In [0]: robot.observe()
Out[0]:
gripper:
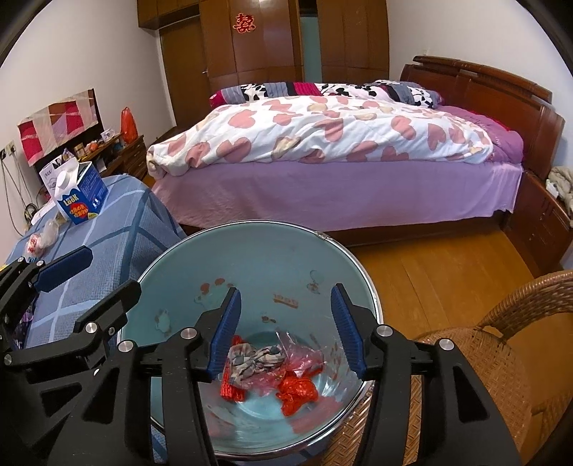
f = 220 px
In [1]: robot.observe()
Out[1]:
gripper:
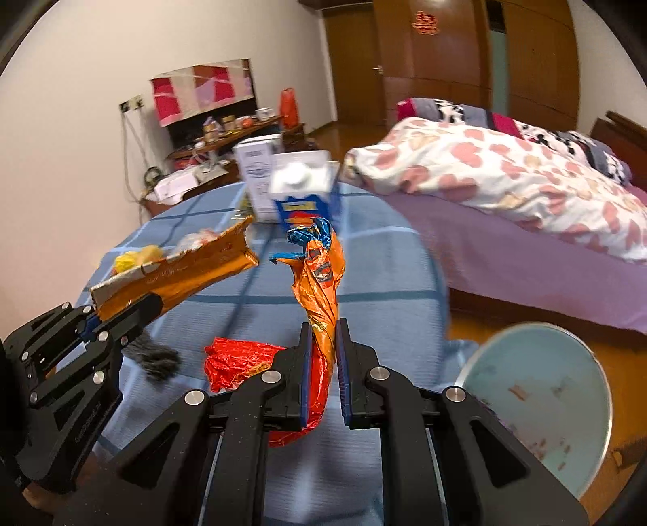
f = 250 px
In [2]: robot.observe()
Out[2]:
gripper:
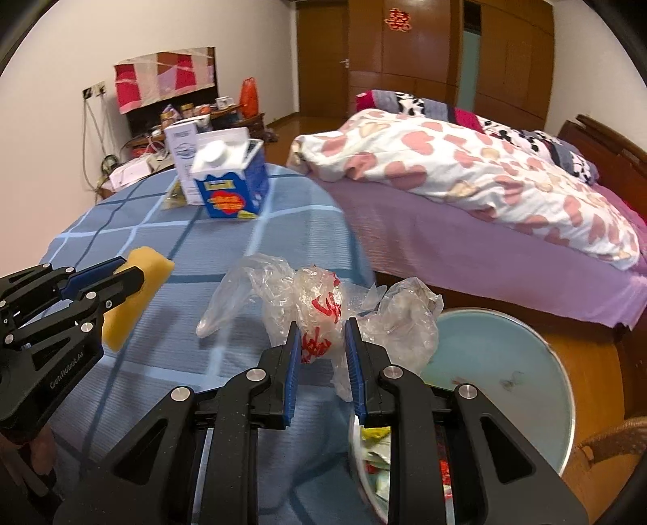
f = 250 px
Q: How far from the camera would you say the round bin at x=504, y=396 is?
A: 0.208 m
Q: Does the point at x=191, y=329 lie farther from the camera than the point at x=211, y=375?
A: Yep
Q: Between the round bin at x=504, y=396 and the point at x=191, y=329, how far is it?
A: 0.348 m
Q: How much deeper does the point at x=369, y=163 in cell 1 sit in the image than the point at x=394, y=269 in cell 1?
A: 0.418 m
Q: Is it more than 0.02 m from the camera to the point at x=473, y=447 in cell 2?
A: Yep
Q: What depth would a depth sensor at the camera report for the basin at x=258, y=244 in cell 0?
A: 0.246 m
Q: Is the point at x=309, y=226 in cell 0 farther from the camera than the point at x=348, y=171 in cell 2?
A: Yep
